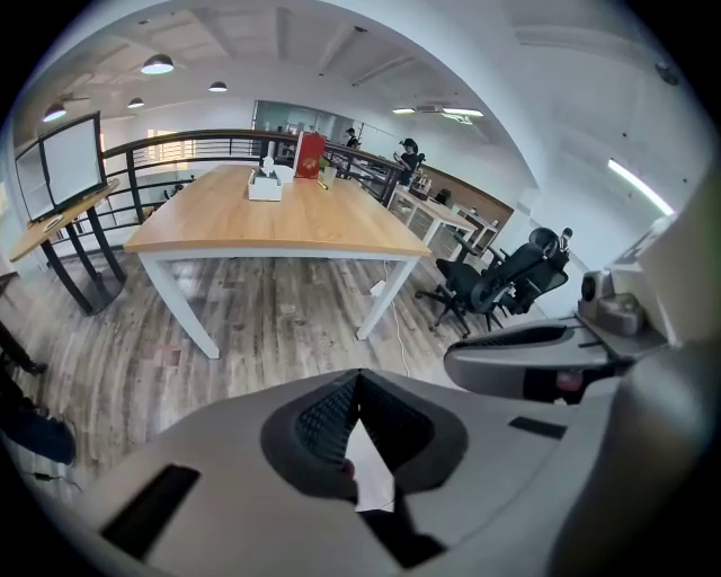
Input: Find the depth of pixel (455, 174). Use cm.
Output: Estimated at 429.7 cm.
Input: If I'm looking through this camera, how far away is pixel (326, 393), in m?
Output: Around 0.073 m.
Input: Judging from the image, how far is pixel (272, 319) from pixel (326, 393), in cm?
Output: Close to 112.0 cm.
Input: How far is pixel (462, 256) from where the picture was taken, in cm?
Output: 120.1 cm.
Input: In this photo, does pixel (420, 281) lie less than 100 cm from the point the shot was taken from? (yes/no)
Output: no
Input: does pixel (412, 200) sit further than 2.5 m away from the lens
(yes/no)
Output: no
